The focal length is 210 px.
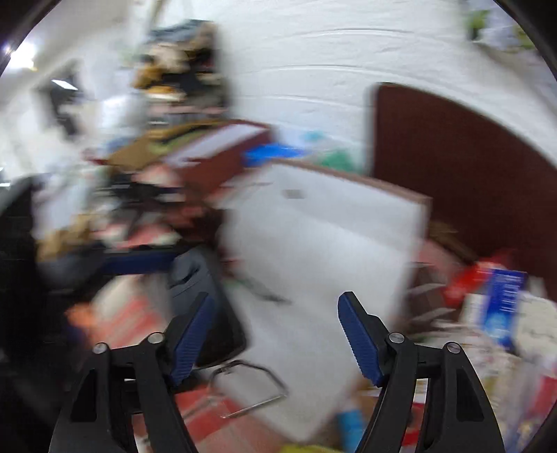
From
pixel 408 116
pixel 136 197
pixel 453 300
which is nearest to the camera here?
pixel 453 300

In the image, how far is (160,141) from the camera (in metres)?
0.591

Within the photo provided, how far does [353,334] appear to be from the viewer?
90 mm

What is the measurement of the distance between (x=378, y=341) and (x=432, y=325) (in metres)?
0.231

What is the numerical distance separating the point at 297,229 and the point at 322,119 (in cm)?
24.6

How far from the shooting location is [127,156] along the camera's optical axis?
2.539 feet

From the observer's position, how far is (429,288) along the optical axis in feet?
0.770

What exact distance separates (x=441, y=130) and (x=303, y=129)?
0.323 m

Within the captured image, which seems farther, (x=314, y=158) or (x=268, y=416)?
(x=314, y=158)

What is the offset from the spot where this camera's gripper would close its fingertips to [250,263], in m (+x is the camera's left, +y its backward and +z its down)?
(0.048, -0.230, 0.007)

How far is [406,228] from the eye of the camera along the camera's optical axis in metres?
0.284

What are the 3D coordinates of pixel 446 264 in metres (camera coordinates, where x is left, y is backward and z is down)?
(-0.296, -0.288, 0.047)

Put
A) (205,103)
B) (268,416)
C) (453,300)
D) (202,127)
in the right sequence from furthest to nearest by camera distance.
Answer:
(202,127)
(205,103)
(453,300)
(268,416)

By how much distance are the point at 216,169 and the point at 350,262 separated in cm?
38.2

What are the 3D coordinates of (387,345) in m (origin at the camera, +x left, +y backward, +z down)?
(-0.043, -0.070, 0.043)

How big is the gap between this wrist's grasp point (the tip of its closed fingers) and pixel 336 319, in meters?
0.181

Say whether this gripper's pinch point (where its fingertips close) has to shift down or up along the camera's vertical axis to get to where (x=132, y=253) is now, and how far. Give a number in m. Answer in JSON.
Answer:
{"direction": "up", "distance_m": 0.025}

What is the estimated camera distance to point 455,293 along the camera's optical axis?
220mm

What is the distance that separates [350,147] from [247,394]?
1.534 feet

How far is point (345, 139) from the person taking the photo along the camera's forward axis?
0.396 metres

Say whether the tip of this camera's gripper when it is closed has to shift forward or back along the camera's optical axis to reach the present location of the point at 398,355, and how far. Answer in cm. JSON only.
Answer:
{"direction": "back", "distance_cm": 6.7}

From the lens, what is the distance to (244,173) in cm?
56.7

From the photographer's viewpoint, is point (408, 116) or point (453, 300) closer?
point (453, 300)

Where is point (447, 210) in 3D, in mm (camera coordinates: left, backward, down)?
(-289, -280, -47)

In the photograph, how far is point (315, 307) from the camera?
0.291 meters

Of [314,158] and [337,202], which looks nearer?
[337,202]

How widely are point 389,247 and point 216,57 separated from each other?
721 millimetres
